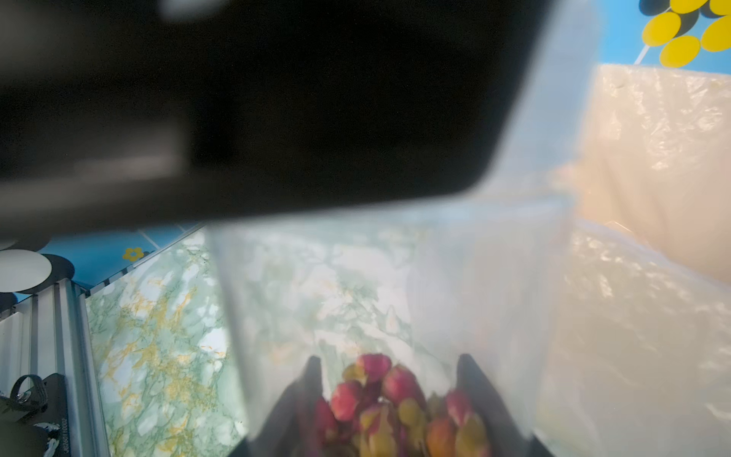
the depth at the spot at 648,228? Use mm. Digits only. Answer: 242
Camera-to-spot at 195,232 range? Use mm. Digits only. Answer: 517
I need to know if the spot at 623,185 is closer than 100 millimetres to the camera. Answer: No
Where along the depth axis is the spot at 634,143, counting from the camera? Use mm. Digits only. Answer: 221
How far from the spot at 195,232 is the spot at 634,210? Use mm. Digits only. Answer: 678
